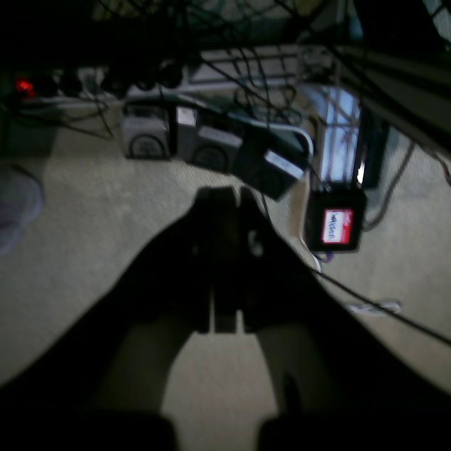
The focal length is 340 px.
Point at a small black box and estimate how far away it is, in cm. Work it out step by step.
Pixel: (335, 225)
Opposite edges: (305, 220), (363, 220)
Size in the image = 363 - 305 = 58 px
Real size ≈ 9.5 cm
Distance from the camera = focal length · real size / size in the image = 340 · 9.5 / 58 = 55.7 cm
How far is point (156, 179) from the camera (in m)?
0.585
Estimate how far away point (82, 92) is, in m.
0.448
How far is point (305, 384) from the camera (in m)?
0.065
